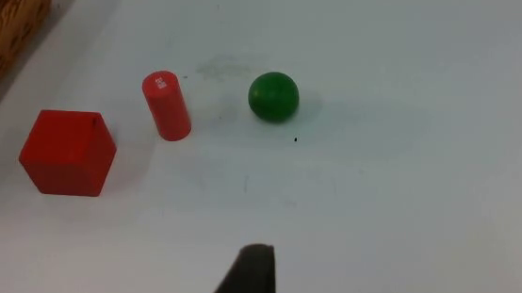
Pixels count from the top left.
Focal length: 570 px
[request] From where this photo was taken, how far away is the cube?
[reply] The distance between the camera and the cube comes out to 0.428 metres.
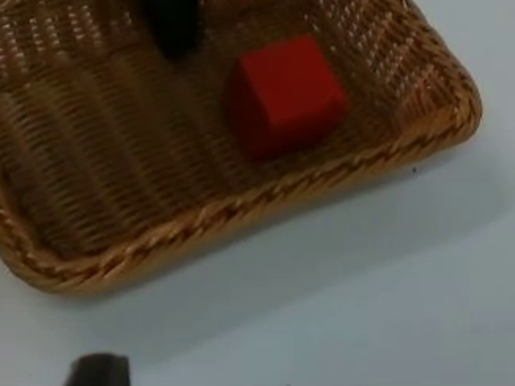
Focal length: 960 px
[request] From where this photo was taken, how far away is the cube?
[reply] The distance between the camera and the cube comes out to 0.538 metres.
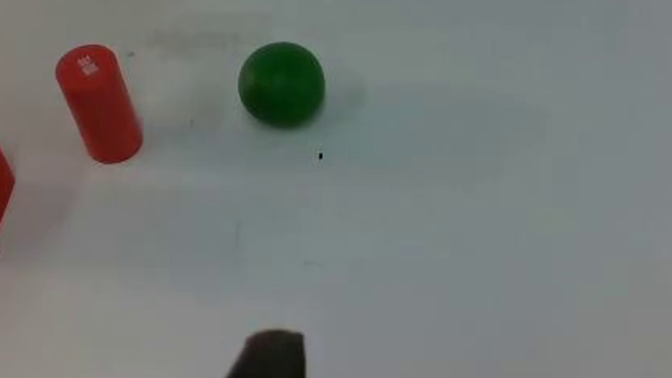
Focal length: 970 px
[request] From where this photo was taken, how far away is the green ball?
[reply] The distance between the camera and the green ball comes out to 0.481 metres.
